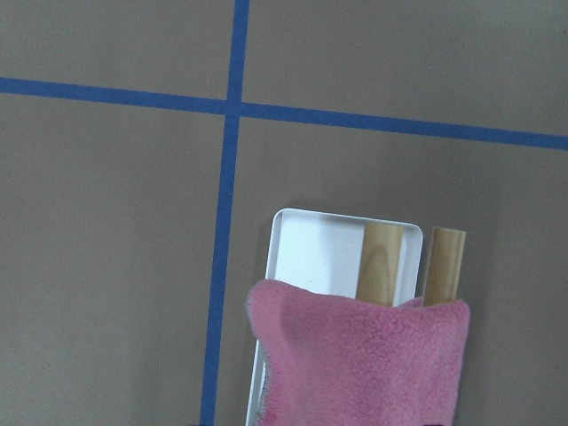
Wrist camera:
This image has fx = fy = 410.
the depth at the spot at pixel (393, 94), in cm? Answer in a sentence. The spot at pixel (393, 94) sits 29.4 centimeters from the camera.
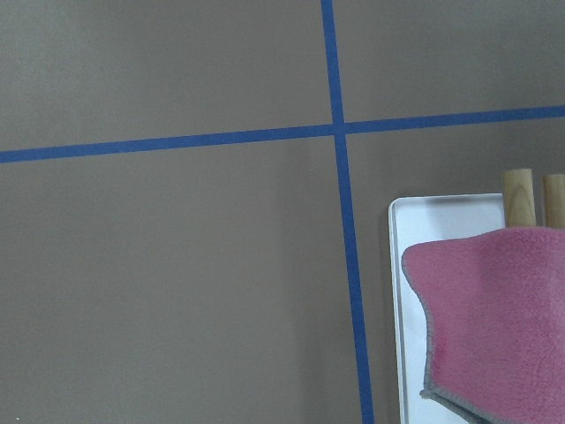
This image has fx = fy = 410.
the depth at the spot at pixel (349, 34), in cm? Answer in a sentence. The spot at pixel (349, 34) sits 36.4 centimeters from the camera.
